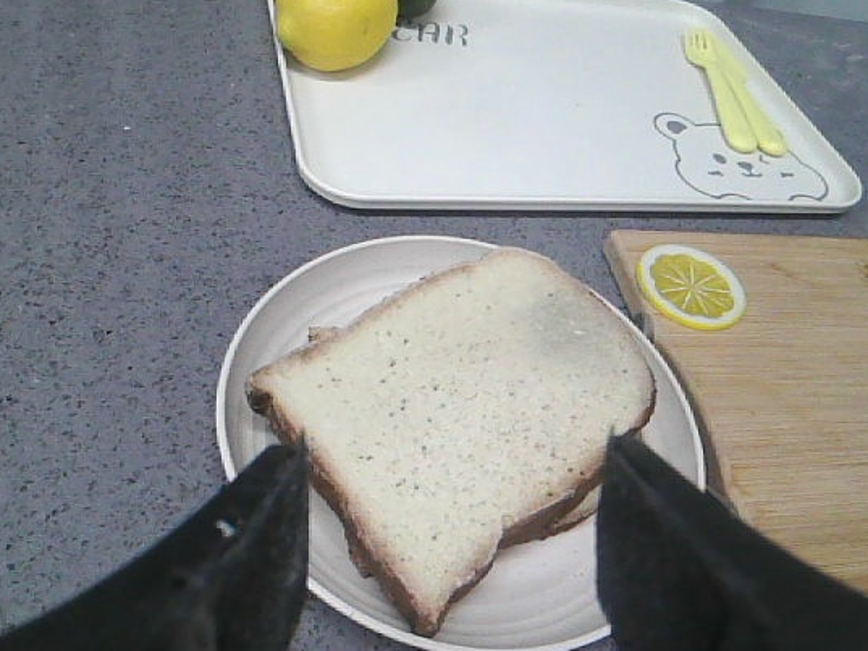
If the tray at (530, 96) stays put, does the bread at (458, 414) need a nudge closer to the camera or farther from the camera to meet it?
Farther.
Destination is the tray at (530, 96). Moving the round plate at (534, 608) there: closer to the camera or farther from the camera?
Farther.
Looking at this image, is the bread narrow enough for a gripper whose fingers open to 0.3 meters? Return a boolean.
True
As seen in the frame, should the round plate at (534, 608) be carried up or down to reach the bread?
Up.
